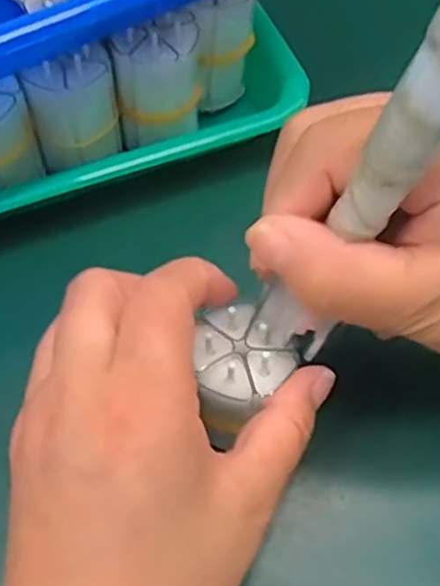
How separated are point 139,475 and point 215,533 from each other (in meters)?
0.029

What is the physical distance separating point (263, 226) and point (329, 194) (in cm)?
2.1

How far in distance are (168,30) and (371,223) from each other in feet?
0.507

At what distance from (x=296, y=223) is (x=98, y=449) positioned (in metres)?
0.085

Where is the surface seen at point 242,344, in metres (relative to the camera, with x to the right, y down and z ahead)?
(0.008, 0.019, 0.228)

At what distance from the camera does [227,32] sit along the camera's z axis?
33.1cm

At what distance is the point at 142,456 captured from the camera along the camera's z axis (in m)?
0.174

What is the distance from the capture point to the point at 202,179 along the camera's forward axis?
332 mm

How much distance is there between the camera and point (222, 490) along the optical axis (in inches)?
7.30

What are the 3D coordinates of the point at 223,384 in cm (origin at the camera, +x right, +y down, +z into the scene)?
(0.1, 3.2, 22.5)

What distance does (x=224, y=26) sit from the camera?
12.87 inches

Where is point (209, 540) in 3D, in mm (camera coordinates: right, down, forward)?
(-3, 70, 179)

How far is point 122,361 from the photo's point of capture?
18.6 centimetres

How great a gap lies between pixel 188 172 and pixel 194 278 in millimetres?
128

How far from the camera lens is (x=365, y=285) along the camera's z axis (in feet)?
0.633

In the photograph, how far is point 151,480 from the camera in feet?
0.568

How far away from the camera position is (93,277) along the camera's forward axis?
0.220 m
